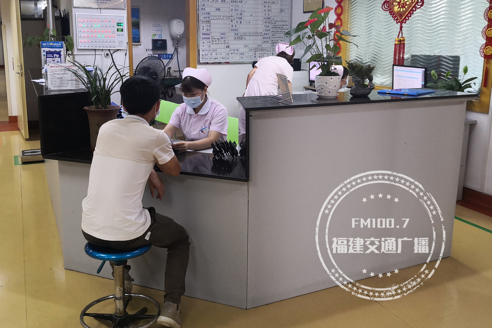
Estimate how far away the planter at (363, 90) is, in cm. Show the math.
Edge pixels: (350, 89), (371, 92)
True size ≈ 12.9 cm
Apparent size = √((371 − 350)² + (92 − 89)²) = 21 px
Focal length ≈ 430 px
Distance = focal length × true size / apparent size = 430 × 12.9 / 21 = 264.1 cm
